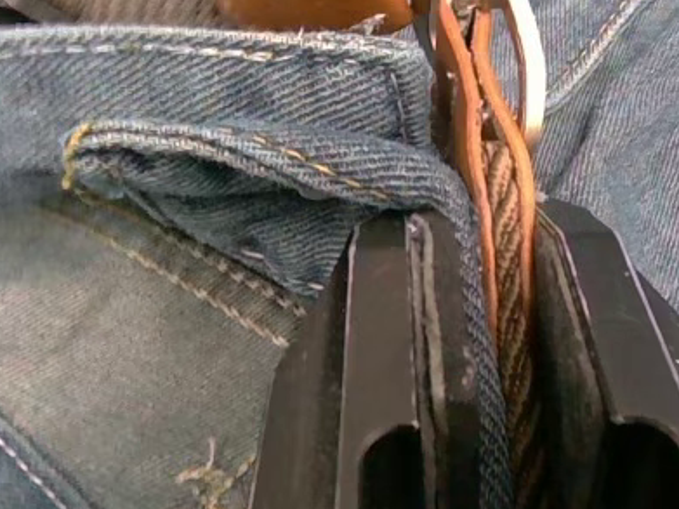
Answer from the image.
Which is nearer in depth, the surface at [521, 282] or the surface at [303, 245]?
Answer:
surface at [521, 282]
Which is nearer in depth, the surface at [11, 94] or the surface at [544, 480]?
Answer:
surface at [544, 480]
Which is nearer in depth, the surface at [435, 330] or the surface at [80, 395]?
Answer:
surface at [435, 330]
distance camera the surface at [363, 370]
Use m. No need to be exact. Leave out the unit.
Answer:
0.06
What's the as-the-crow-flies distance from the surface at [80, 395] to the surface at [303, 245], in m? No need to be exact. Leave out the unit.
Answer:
0.06
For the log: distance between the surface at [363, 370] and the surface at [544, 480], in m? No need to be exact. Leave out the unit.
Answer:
0.02
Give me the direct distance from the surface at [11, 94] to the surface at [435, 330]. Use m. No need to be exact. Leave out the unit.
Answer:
0.07
